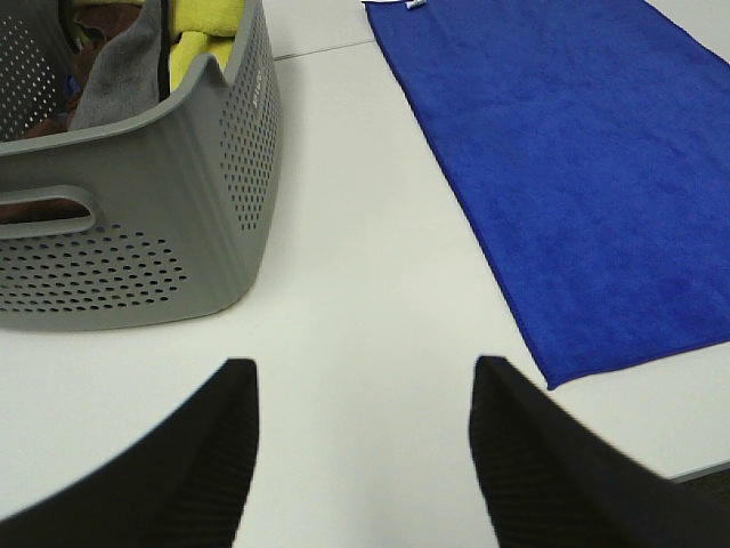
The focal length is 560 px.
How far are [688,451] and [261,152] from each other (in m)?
0.374

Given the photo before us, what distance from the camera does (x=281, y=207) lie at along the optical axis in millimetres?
520

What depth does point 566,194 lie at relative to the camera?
0.491m

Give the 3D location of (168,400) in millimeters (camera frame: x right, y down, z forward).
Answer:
(-138, 107, 403)

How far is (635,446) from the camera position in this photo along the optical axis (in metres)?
0.352

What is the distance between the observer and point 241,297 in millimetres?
454

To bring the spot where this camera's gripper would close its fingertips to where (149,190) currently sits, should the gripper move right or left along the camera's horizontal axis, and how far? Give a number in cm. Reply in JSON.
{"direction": "left", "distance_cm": 12.4}

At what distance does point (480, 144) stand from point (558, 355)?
23.1 centimetres

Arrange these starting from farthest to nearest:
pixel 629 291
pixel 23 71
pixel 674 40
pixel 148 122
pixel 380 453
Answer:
pixel 674 40 → pixel 23 71 → pixel 629 291 → pixel 380 453 → pixel 148 122

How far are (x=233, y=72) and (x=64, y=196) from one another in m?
0.135

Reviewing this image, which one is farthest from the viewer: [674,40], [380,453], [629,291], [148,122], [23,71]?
[674,40]

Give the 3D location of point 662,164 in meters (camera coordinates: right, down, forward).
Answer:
(0.266, -0.075, 0.505)

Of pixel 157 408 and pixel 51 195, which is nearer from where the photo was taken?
pixel 51 195

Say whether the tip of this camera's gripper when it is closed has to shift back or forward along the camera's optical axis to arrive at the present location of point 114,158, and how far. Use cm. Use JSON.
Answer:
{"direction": "forward", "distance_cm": 18.9}

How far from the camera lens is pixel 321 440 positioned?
1.224 feet

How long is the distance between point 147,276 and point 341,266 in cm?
15.1

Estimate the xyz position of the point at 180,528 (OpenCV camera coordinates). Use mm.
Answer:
(-23, 36, 72)

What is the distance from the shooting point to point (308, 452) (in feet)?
1.208

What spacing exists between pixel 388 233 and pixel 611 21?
1.338 ft

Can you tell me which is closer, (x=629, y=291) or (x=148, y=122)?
(x=148, y=122)

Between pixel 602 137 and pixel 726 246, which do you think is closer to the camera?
pixel 726 246

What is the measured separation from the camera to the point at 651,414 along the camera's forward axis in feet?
1.195

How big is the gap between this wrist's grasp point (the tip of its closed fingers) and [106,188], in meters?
0.261

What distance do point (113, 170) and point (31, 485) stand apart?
221 millimetres

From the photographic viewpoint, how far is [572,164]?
1.688 ft

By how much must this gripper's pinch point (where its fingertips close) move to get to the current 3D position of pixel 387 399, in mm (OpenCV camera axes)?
(17, 71, 266)

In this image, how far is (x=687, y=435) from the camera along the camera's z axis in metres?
0.354
